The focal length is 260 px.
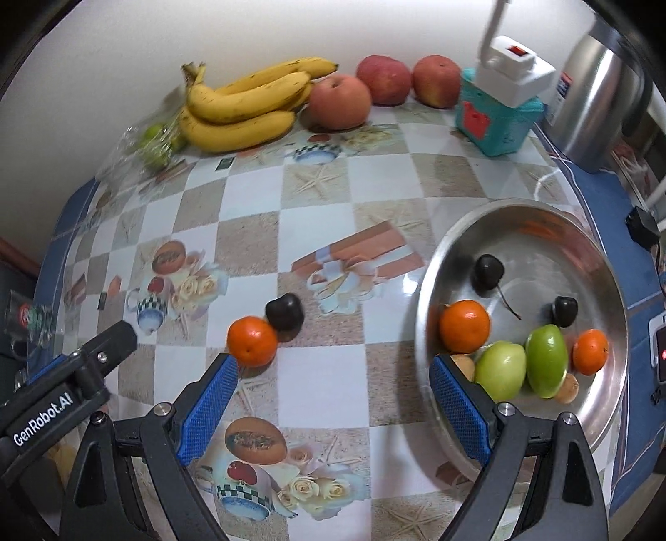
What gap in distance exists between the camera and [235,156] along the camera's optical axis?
0.867 ft

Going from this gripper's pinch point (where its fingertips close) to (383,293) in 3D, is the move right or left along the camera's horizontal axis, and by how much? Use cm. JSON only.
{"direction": "right", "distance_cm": 3.8}

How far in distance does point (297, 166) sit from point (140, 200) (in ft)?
0.778

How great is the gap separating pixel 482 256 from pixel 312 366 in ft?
0.496

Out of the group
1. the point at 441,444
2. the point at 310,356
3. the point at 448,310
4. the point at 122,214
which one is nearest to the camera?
the point at 441,444

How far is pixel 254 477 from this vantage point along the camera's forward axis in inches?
5.90

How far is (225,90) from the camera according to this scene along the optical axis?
0.231m

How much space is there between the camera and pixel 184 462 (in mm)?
53

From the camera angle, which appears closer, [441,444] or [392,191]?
[441,444]

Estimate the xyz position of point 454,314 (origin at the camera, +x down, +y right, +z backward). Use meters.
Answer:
(0.018, 0.078, -0.148)

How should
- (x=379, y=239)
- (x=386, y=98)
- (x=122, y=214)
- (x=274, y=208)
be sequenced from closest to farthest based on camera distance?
(x=379, y=239)
(x=274, y=208)
(x=386, y=98)
(x=122, y=214)

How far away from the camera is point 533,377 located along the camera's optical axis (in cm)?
13.1

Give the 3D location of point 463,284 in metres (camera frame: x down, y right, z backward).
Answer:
(-0.002, 0.101, -0.177)

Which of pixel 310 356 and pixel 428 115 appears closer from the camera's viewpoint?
pixel 310 356

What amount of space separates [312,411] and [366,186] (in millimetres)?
193

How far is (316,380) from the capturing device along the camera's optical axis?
173 millimetres

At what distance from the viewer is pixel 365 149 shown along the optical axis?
0.236m

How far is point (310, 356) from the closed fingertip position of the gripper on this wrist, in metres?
0.055

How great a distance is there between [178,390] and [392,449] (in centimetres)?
18.2

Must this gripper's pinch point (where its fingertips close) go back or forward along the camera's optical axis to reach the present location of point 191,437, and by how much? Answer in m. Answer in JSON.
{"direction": "back", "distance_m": 0.067}

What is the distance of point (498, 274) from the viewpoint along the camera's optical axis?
0.161 meters

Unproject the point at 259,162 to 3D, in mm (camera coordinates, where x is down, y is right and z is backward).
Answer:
(-136, -80, -250)

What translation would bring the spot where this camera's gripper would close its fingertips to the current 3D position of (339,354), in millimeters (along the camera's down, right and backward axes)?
(12, 5, -48)

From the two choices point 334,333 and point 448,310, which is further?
point 334,333

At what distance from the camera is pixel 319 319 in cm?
18.8

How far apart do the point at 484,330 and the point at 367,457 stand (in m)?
0.117
